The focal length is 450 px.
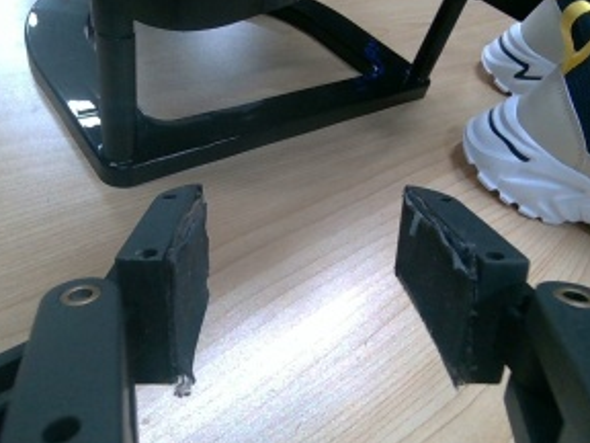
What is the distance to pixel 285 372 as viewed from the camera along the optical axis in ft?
0.584

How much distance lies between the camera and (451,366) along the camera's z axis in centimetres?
8.9

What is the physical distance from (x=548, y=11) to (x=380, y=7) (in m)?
0.168

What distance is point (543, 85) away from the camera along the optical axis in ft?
0.886

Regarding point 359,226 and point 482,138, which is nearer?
point 359,226

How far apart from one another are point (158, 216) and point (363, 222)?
17.0 cm

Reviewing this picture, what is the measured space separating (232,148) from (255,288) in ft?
0.302

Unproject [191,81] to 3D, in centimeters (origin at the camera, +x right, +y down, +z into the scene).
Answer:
(-7.0, -9.5, 29.9)

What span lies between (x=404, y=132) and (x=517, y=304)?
0.842 ft

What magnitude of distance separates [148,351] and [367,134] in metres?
0.253

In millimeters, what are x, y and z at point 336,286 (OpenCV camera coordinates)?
(20, 31, 214)

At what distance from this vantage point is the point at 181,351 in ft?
0.279

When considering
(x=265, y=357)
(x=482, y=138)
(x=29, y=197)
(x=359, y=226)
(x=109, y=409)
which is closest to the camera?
(x=109, y=409)

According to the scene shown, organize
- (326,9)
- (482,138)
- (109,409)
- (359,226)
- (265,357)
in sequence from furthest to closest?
(326,9) → (482,138) → (359,226) → (265,357) → (109,409)

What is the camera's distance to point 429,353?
20.1cm

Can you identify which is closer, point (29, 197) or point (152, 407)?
point (152, 407)

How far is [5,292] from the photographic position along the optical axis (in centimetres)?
17.0

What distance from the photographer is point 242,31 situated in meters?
0.365

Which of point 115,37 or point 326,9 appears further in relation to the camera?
point 326,9

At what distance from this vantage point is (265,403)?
0.168 meters

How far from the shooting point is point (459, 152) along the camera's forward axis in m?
0.322

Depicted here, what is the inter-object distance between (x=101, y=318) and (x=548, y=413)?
0.071 meters

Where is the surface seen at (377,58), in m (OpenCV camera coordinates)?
(0.066, -0.131, 0.363)
